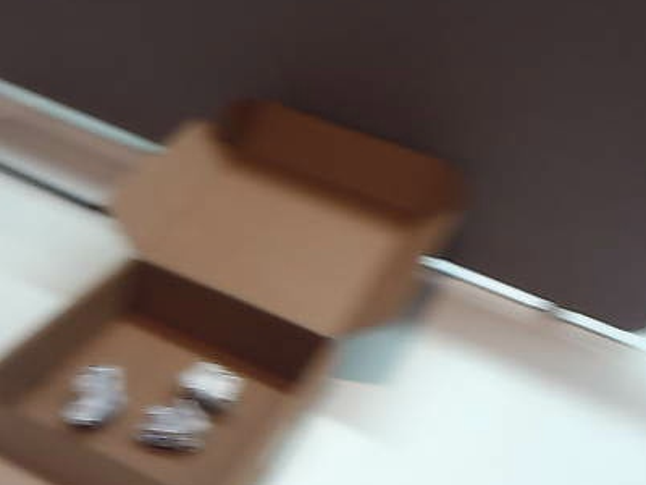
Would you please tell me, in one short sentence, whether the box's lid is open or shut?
The box's lid is open.

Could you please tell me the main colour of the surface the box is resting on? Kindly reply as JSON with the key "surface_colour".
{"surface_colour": "white"}

Give me the depth of the paper box near (100, 466). Use millimeters. Just the number.
474

What's the length of the vector from point (351, 393) to point (134, 296)? Use millimeters. Just the number.
213

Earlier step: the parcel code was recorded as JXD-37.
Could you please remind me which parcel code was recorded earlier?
JXD-37

i need the depth for point (134, 296)
Use millimeters. Just the number.
659

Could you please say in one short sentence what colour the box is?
The box is brown.

If you measured straight from the paper box near (100, 466) to point (435, 345) with a ruler, what would you get? Use millimeters. Just the number.
346

